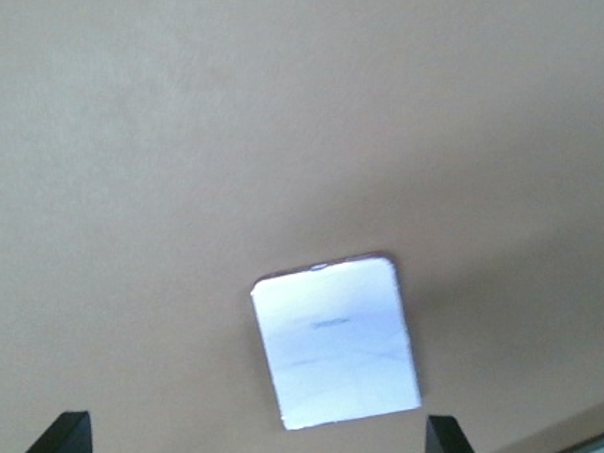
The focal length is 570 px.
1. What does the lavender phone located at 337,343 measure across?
7.6 centimetres
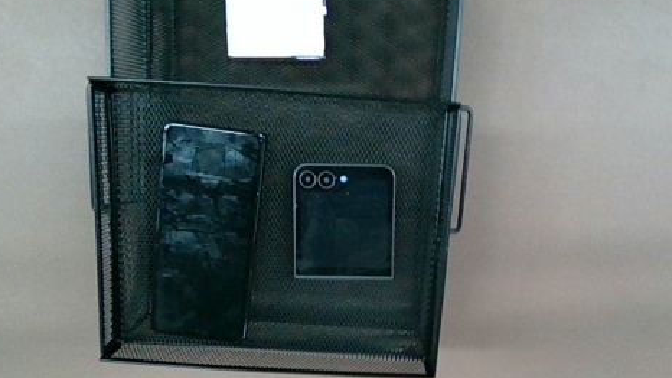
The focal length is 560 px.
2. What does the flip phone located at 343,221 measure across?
7.0 centimetres
